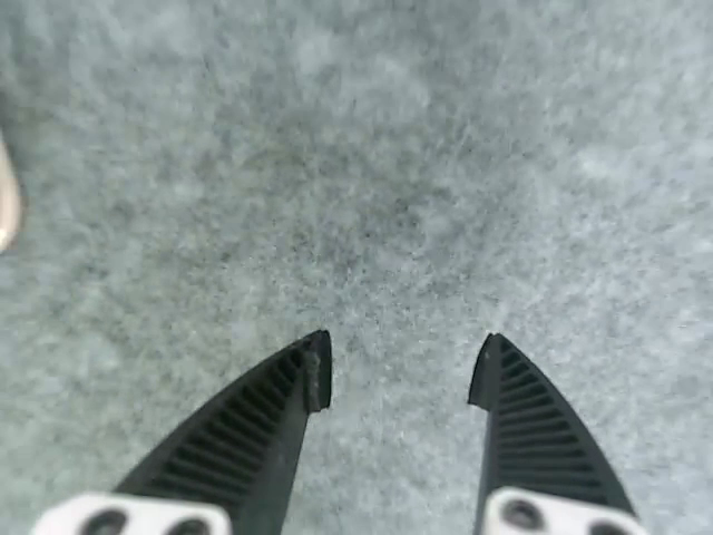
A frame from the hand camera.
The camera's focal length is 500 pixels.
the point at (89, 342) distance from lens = 15 centimetres
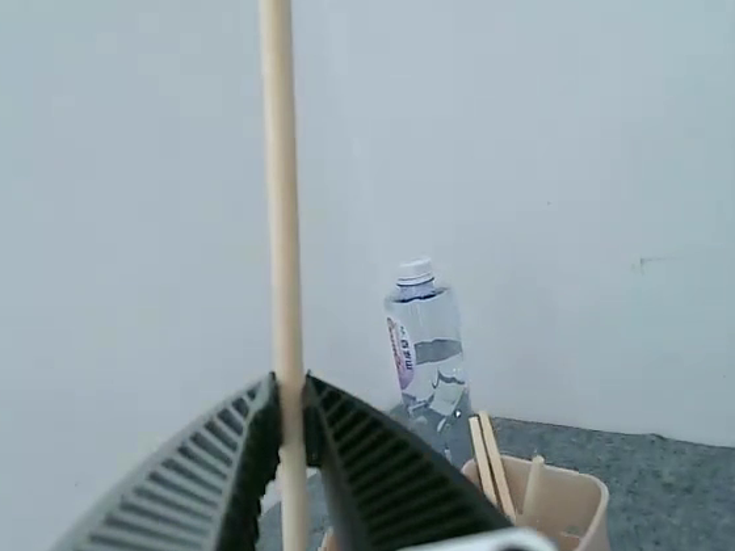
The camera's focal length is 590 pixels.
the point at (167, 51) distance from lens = 58 centimetres
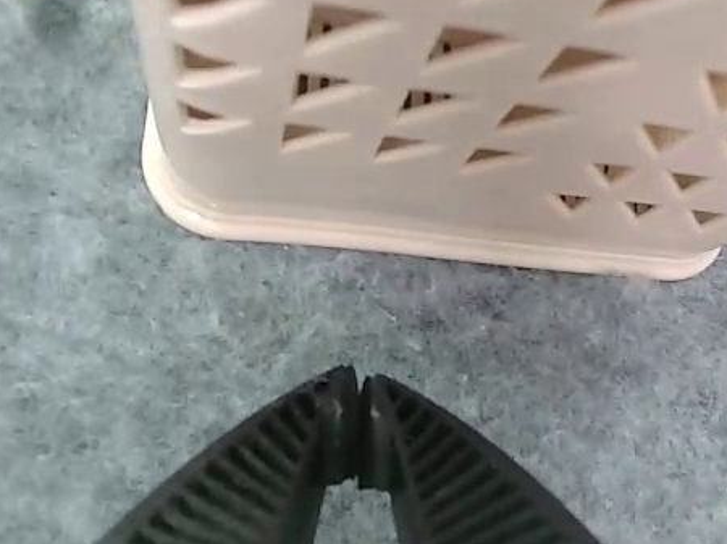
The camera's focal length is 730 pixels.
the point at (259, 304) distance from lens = 16 centimetres
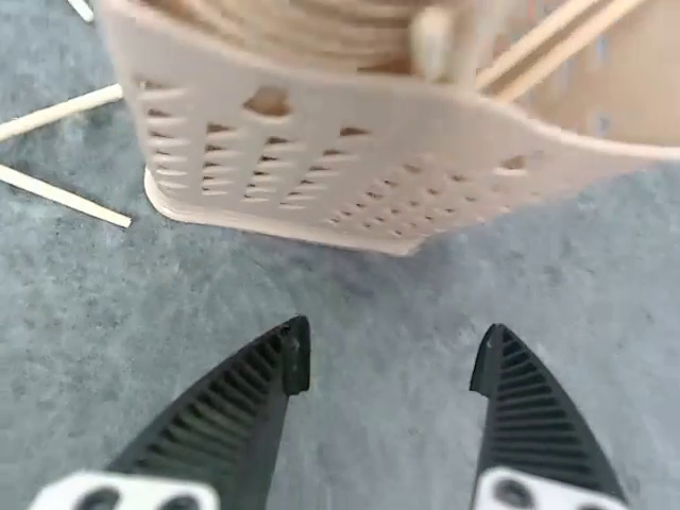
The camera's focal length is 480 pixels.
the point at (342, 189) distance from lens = 17 centimetres
